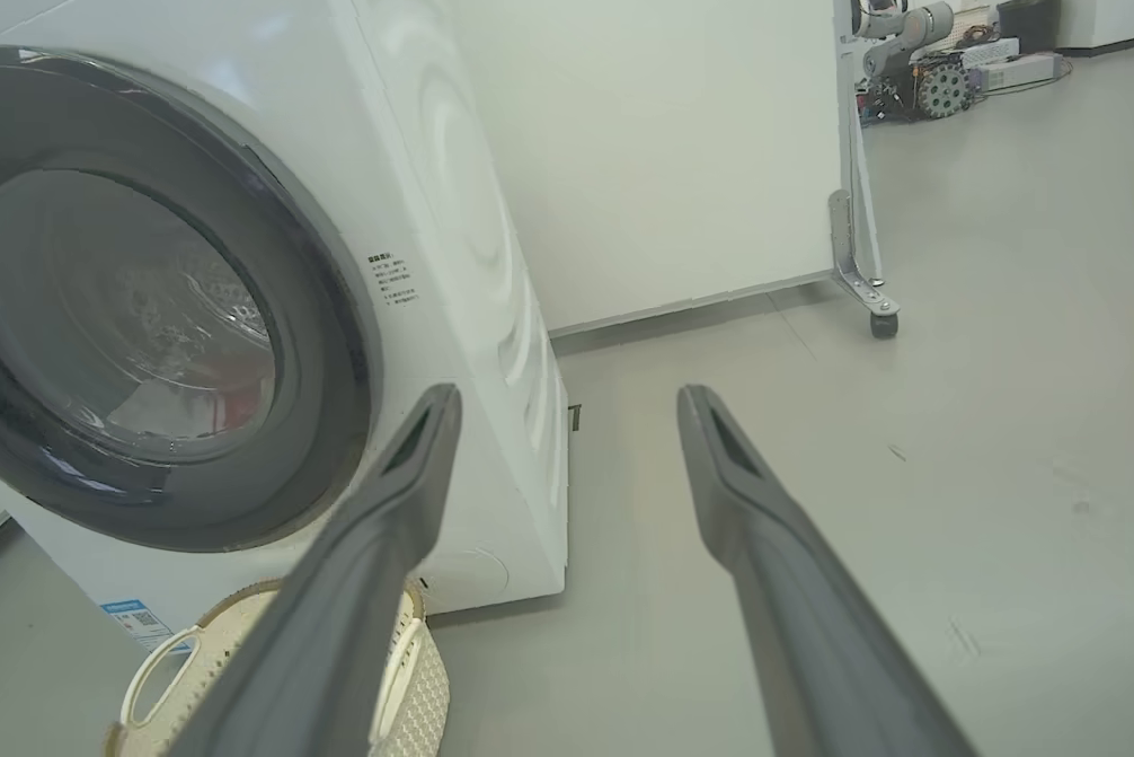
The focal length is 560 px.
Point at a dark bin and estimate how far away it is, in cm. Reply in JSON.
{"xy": [1030, 14], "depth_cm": 211.8}
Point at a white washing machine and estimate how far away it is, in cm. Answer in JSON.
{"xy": [179, 245], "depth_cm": 48.6}
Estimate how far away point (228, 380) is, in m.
0.564
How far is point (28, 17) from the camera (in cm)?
34.9
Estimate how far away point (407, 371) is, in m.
0.500
